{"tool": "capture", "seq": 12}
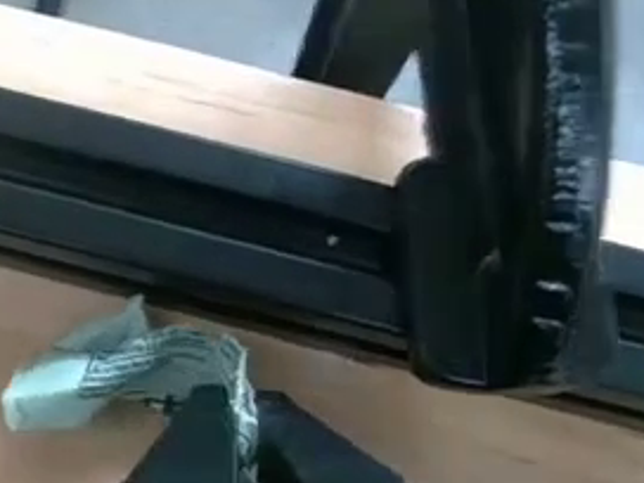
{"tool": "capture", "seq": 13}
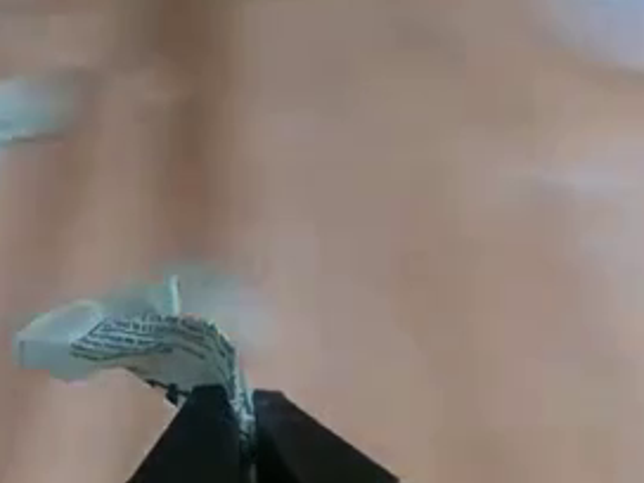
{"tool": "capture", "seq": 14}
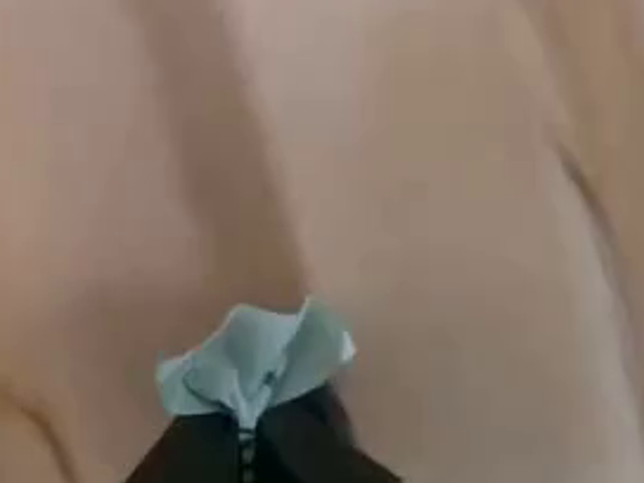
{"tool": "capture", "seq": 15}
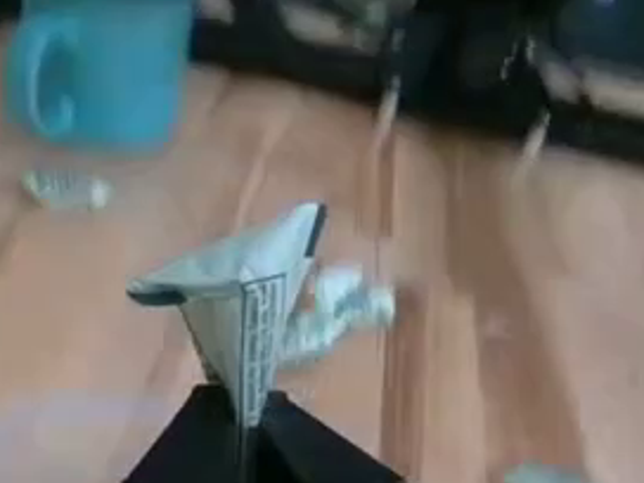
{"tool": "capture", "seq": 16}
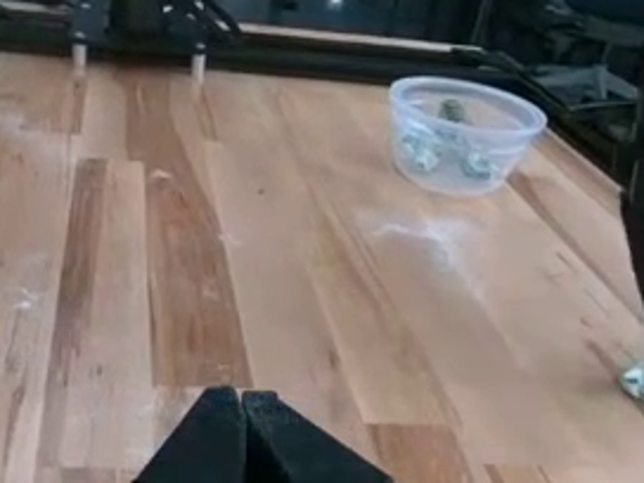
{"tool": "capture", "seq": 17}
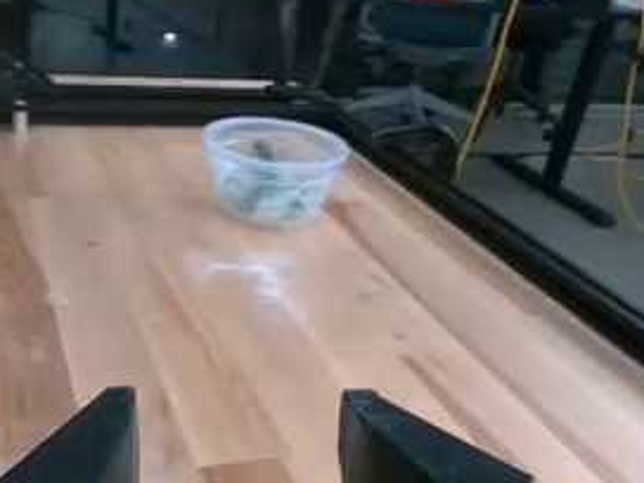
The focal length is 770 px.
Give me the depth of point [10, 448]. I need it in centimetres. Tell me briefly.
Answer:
Looks like 30.2 cm.
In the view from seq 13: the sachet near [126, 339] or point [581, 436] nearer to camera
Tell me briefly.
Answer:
The nearer one is the sachet near [126, 339].
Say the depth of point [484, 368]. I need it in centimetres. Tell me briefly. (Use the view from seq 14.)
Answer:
Approximately 10.3 cm.
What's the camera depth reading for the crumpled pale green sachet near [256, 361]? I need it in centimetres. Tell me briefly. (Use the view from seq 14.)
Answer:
The crumpled pale green sachet near [256, 361] sits about 10.1 cm away.
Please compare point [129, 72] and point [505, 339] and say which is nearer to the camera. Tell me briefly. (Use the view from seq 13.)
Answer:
Point [505, 339] is closest.
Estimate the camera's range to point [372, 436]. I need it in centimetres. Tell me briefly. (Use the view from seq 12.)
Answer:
11.2 cm, roughly.
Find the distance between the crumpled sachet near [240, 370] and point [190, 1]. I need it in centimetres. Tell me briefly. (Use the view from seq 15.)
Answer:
Close to 39.0 cm.
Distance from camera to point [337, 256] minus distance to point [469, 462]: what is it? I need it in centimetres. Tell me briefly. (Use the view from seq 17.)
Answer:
Point [337, 256] sits 45.5 cm further back.
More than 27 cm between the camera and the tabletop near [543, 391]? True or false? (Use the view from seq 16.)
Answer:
True.
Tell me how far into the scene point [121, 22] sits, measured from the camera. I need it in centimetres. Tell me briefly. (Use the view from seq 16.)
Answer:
Around 67.9 cm.
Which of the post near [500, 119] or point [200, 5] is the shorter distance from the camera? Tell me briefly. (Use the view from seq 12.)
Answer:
The post near [500, 119] is nearer.
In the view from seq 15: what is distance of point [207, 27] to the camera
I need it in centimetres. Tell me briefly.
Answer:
61.6 cm or so.
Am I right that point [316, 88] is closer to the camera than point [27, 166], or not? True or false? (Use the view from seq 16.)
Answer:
False.
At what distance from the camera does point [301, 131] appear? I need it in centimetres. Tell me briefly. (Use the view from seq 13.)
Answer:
Roughly 33.1 cm from the viewpoint.
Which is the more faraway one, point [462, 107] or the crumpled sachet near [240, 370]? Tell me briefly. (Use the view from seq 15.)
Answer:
Point [462, 107] is farther.
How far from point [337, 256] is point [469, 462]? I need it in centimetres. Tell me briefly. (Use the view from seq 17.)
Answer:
45.5 cm or so.
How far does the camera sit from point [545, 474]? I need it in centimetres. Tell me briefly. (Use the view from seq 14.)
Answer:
I'd say 10.5 cm.
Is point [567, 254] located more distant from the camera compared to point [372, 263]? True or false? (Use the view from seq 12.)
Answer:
False.
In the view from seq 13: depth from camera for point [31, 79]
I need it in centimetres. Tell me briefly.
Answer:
Approximately 34.7 cm.
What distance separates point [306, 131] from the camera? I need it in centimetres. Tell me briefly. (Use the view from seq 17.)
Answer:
Its depth is about 61.1 cm.
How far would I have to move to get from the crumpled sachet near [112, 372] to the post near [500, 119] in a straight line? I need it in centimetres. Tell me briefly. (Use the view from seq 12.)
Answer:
About 5.7 cm apart.
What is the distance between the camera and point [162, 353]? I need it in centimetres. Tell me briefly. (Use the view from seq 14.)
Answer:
It's about 11.1 cm away.
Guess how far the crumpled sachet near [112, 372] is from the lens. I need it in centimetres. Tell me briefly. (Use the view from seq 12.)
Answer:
Looks like 9.9 cm.
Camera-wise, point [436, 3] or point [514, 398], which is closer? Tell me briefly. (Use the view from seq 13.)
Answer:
Point [514, 398], by the look of it.
